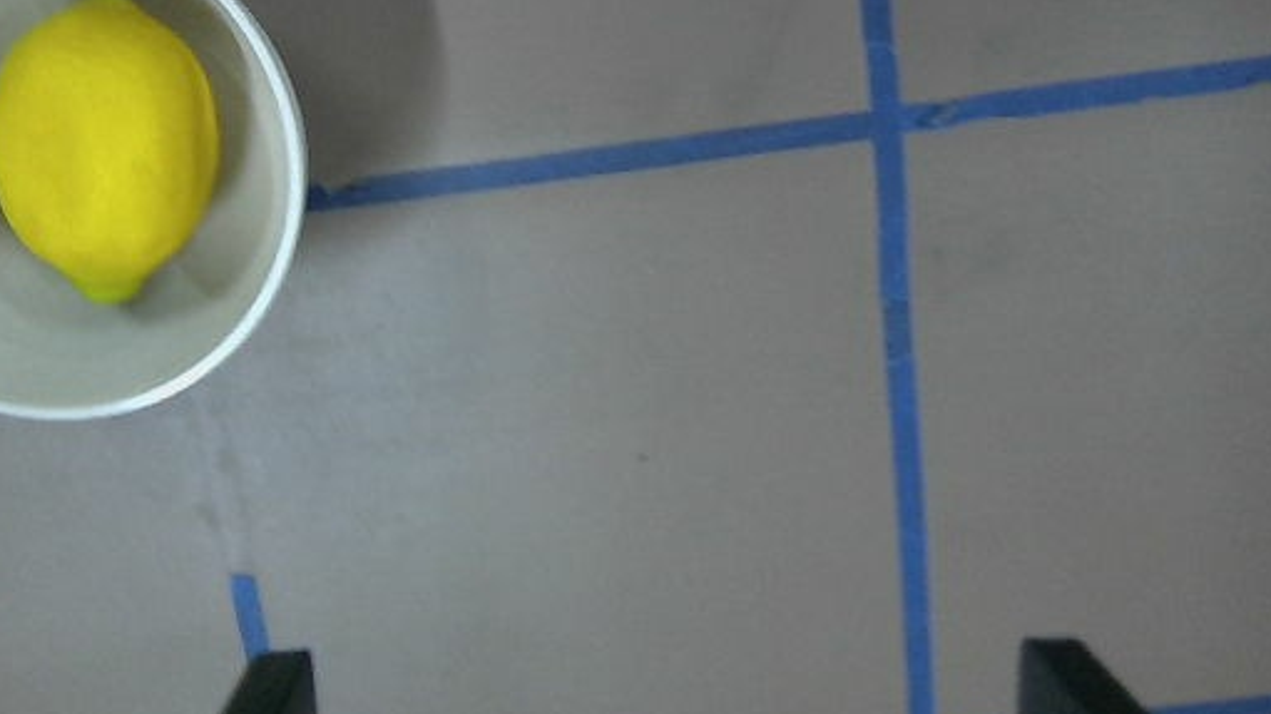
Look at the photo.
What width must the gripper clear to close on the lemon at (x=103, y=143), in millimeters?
The physical width of the lemon at (x=103, y=143) comes out to 73 mm.

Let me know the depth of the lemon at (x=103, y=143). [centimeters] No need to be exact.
The z-distance from the camera to the lemon at (x=103, y=143) is 34 cm.

